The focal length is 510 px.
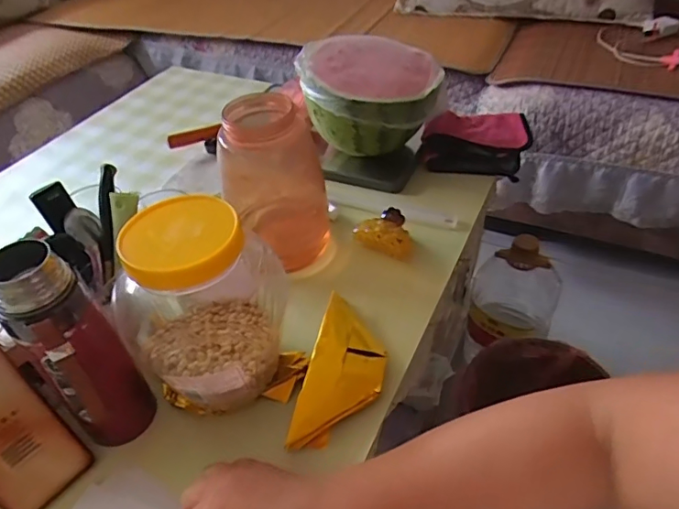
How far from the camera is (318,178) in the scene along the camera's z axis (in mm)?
582

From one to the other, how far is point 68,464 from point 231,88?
79.0 cm

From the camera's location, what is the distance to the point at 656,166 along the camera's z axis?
1055 mm

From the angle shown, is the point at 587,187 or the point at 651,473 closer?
the point at 651,473

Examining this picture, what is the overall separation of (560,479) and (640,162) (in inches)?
36.80

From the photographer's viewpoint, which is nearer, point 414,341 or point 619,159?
point 414,341

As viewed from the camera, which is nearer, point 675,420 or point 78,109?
point 675,420

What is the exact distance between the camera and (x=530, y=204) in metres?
1.23

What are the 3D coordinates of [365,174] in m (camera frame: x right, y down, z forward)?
(0.038, -0.119, 0.761)

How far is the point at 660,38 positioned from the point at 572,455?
1270 mm

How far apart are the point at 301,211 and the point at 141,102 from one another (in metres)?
0.60

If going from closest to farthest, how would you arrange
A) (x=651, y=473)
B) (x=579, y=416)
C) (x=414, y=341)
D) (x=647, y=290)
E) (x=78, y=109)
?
(x=651, y=473)
(x=579, y=416)
(x=414, y=341)
(x=647, y=290)
(x=78, y=109)

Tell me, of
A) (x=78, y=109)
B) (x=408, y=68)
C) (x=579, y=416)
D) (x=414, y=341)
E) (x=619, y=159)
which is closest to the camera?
(x=579, y=416)

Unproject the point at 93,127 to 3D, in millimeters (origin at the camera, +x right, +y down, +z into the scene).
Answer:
(-455, -234, 946)

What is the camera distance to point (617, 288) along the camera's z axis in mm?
1284

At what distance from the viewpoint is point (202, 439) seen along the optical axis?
0.49 metres

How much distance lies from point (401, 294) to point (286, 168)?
19.6 centimetres

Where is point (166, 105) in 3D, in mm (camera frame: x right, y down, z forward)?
(-342, -294, 1012)

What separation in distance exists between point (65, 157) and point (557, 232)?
1.13m

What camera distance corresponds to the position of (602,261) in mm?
1314

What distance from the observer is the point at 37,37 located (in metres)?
1.49

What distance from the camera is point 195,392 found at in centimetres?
45.1

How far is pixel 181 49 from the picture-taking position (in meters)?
1.48
